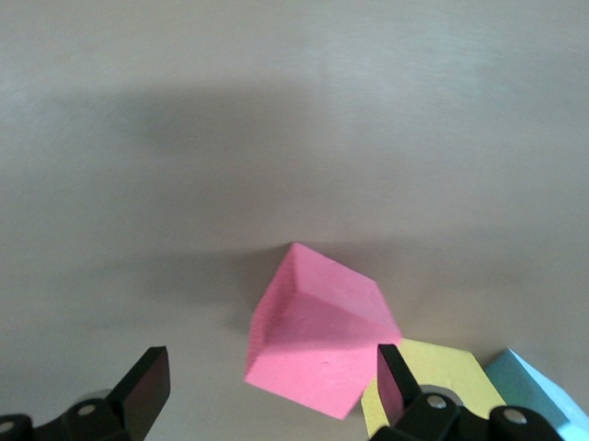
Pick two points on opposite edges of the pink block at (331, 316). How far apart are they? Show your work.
True size ~ 7.8 cm
Opposite edges: (291, 399), (354, 272)
Size in the image = sqrt((354 - 291)**2 + (399 - 272)**2) = 142 px
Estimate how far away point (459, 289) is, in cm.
22.8
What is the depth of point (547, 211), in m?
0.210
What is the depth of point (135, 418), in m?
0.117
